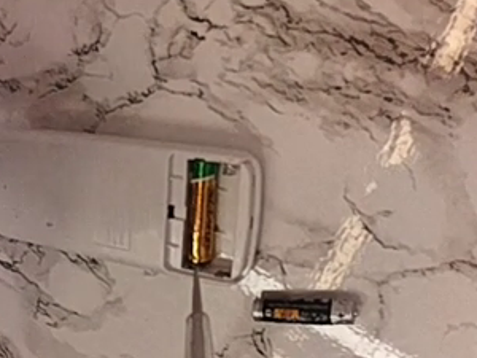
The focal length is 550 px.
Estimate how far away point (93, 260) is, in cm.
26.2
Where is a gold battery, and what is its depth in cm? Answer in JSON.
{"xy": [204, 174], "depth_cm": 21.0}
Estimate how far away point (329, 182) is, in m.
0.21
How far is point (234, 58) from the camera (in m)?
0.21
